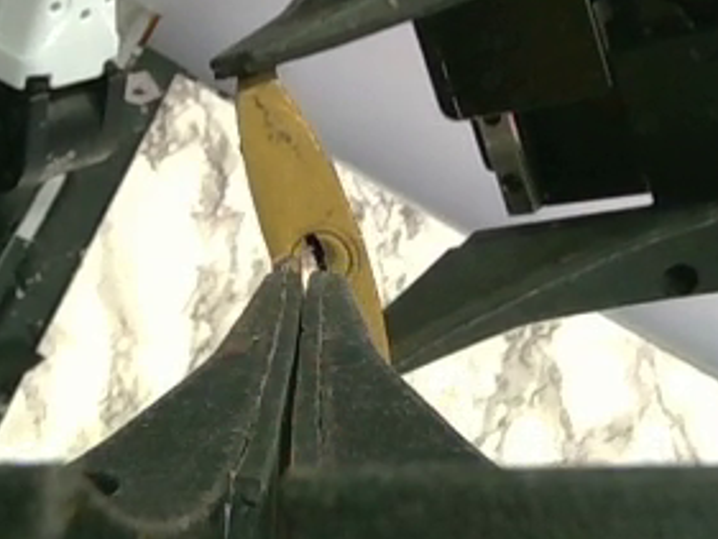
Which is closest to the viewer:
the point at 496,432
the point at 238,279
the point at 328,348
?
the point at 328,348

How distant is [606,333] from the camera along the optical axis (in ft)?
2.959

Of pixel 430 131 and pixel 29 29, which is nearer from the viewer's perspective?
pixel 29 29

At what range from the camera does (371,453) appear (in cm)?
8.4

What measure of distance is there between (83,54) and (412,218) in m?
0.401

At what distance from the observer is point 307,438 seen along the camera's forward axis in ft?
0.288

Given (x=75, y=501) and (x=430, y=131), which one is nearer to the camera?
(x=75, y=501)

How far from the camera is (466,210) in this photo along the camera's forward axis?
3.010 feet

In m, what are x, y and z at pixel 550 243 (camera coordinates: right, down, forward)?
(0.046, -0.006, 0.241)

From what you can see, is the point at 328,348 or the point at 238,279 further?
the point at 238,279

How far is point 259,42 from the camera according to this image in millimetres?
201

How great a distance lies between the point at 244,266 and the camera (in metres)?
0.710

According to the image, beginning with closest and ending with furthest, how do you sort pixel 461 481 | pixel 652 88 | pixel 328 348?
pixel 461 481 < pixel 328 348 < pixel 652 88

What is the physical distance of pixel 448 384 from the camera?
0.752 m

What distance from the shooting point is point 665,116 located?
0.236 meters

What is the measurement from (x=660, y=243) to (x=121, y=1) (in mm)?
674

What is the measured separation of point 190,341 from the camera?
0.646 meters

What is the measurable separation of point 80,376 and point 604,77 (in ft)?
1.397

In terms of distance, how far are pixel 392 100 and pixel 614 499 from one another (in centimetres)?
82.4

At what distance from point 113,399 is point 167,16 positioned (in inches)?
14.35

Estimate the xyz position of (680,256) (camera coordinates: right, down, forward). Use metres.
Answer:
(0.072, -0.003, 0.225)

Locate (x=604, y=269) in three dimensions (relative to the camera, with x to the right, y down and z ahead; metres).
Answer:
(0.054, 0.000, 0.224)

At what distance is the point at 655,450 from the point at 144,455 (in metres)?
0.811
